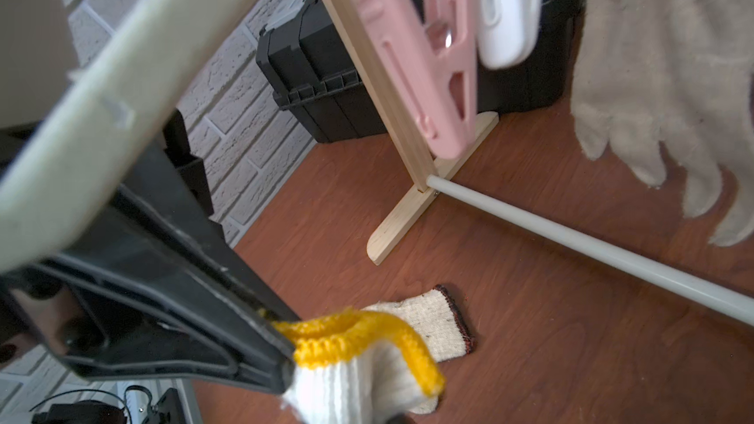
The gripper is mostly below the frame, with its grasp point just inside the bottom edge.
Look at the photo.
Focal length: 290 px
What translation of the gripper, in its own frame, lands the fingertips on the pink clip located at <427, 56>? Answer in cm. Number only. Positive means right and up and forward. [2.0, 9.8, 4.0]
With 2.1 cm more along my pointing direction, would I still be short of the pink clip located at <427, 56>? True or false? True.
